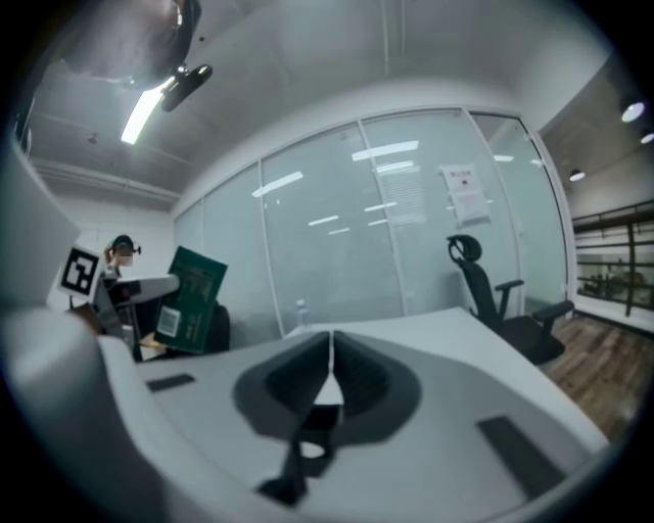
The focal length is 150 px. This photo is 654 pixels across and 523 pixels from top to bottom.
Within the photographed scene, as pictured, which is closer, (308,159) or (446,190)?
(446,190)

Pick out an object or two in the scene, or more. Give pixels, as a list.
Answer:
- green pack [193,300]

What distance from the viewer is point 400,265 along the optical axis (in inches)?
41.49

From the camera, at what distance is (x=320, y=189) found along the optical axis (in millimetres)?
1235

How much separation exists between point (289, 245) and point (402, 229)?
3.032 feet

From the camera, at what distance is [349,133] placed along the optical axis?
1160 mm

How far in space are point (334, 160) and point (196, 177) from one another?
241.7 cm

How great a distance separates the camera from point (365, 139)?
111.9 centimetres

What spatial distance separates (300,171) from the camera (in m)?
1.29

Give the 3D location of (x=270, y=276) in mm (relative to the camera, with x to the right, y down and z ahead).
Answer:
(-555, 160, 1369)

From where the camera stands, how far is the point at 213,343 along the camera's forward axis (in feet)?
2.05

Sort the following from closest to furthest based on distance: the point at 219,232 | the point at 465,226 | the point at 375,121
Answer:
1. the point at 465,226
2. the point at 375,121
3. the point at 219,232

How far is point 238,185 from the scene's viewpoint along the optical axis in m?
1.54

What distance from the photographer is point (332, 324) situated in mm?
933

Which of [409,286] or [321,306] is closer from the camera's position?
[409,286]

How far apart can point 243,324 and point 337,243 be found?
135.8 centimetres

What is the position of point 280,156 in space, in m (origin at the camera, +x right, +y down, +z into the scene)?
(-0.508, -1.052, 1.366)

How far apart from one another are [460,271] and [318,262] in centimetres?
110.0
